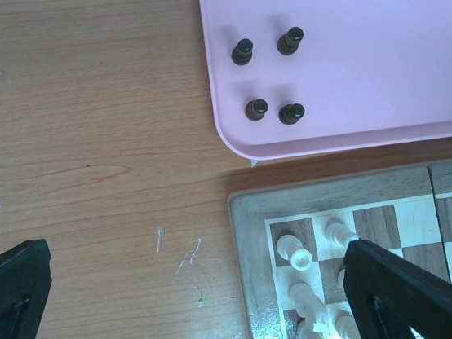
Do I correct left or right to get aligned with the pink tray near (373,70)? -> In the photo, the pink tray near (373,70) is found to the right of the gripper.
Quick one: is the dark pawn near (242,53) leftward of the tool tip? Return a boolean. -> False
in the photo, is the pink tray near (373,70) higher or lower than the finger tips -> The pink tray near (373,70) is higher in the photo.
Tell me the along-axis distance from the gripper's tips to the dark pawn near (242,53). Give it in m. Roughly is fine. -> Only counting the approach direction, the dark pawn near (242,53) is forward of the fingertip plane by 0.17 m.
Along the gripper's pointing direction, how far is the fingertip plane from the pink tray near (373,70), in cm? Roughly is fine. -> The pink tray near (373,70) lies ahead of the gripper tips, along the gripper axis, by 18 cm.
